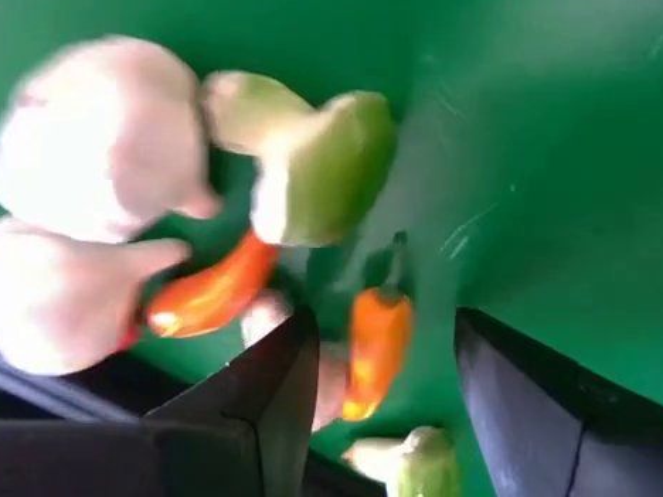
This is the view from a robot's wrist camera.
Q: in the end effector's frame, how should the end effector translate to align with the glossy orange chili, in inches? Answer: left 1.6, then up 0.4
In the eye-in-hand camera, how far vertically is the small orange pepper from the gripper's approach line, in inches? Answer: down 0.1
